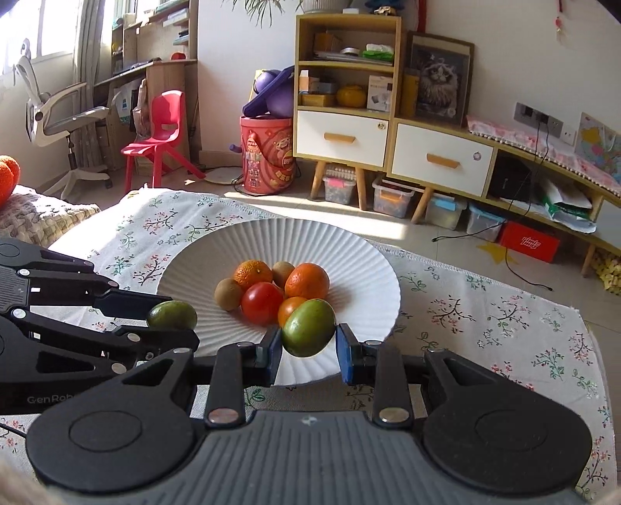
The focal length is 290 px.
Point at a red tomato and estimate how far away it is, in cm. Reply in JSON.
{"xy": [262, 300], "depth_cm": 22.8}
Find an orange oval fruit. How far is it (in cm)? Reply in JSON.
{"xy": [309, 281], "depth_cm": 24.0}
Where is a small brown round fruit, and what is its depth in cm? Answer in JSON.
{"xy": [229, 293], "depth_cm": 23.7}
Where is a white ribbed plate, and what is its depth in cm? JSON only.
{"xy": [365, 295], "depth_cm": 24.7}
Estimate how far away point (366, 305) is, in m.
0.238
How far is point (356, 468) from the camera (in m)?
0.042
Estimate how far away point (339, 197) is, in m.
1.196
